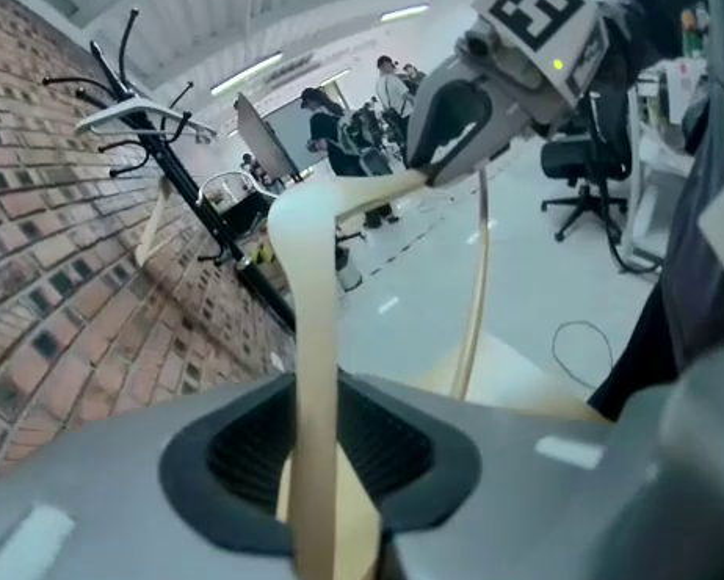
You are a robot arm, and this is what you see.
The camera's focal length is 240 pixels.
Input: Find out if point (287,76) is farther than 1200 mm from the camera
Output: Yes
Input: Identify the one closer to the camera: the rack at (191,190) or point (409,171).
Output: Point (409,171)
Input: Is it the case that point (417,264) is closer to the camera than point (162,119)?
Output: No
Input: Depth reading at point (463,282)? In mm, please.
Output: 1429 mm
